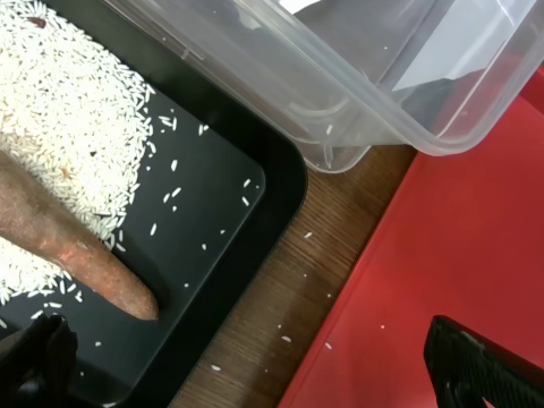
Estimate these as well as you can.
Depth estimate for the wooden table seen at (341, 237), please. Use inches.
The wooden table seen at (341, 237) sits about 9.3 inches away.
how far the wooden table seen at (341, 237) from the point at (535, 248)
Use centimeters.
About 15.3 centimeters, straight-line.
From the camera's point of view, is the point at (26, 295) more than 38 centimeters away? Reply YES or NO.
NO
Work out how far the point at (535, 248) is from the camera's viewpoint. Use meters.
Roughly 0.277 meters from the viewpoint.
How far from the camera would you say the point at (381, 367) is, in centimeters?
The point at (381, 367) sits about 24.8 centimeters away.
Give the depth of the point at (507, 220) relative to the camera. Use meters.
Around 0.269 meters.
